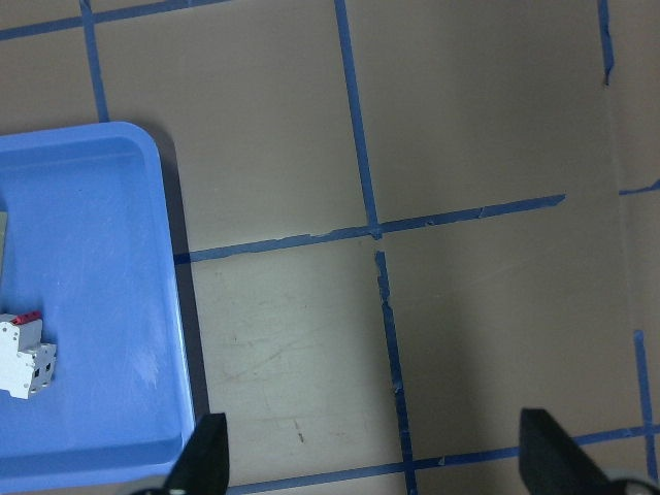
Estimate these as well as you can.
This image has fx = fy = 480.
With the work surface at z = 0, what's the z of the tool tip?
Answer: around 30.6 centimeters
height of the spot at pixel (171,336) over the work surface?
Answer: around 2.5 centimeters
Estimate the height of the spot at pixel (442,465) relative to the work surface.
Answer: around 0.0 centimeters
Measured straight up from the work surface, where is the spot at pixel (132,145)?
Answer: around 2.0 centimeters
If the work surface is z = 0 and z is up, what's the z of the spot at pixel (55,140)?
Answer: around 2.3 centimeters
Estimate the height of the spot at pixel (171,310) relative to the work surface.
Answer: around 2.7 centimeters
